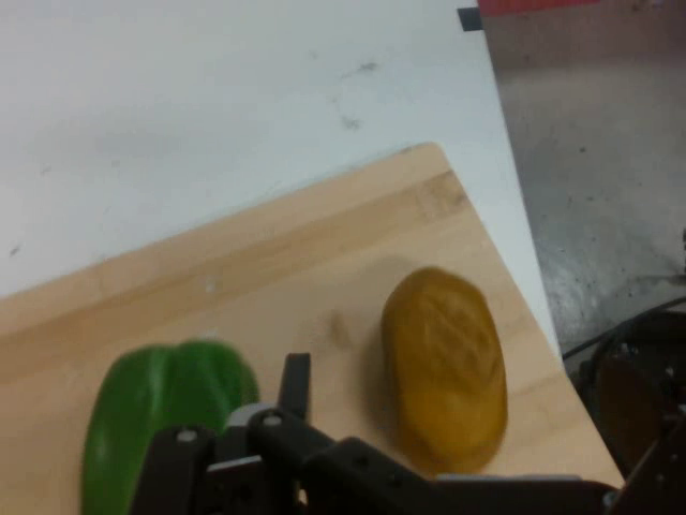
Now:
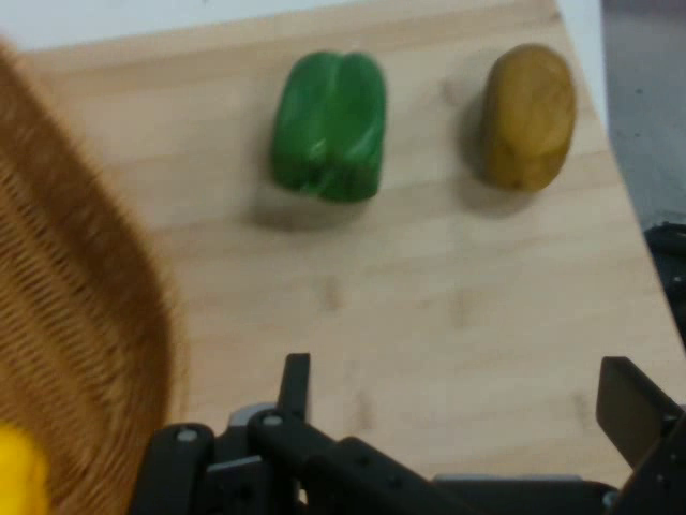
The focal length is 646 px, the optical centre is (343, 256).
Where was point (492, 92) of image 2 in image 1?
[388, 355]
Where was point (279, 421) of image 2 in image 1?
on the gripper
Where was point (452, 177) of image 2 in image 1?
hidden
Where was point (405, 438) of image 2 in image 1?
out of view
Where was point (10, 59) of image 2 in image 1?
out of view
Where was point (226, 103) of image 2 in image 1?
[41, 408]
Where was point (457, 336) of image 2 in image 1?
out of view
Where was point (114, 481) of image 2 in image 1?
out of view
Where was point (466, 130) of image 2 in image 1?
[371, 380]
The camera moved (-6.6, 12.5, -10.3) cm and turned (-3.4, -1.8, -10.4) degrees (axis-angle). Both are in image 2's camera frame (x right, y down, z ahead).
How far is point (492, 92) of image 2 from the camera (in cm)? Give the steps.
Match in image 1: (388, 355)
Lens distortion: small
Without the rotation = (388, 355) rotated by (3.4, 1.8, 10.4) degrees = (393, 325)
Disparity in y = 325 - 92 = 233 px
Pixels from centre = 325 - 256 = 69 px
Depth = (focal length × move down - pixels from centre × move ahead) / disparity = (646 × 12.5 - 69 × (-10.3)) / 233 = (8075 - (-710.7)) / 233 = 8785.7 / 233 = 37.7 cm
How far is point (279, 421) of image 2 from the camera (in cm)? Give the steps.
Match in image 1: it moves with the camera, so can't triangulate
Estimated depth ≈ 12.9 cm
